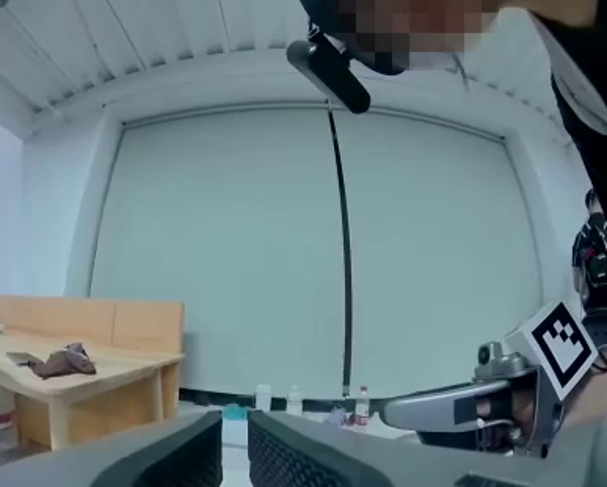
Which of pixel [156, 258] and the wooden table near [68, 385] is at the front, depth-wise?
The wooden table near [68, 385].

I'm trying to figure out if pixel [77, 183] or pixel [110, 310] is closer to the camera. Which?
Pixel [110, 310].

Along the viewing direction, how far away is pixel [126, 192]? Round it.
About 5 feet.

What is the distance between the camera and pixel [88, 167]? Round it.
About 4 feet.

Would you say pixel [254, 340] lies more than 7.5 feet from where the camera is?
No.

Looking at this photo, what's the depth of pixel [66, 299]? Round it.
About 3 feet.

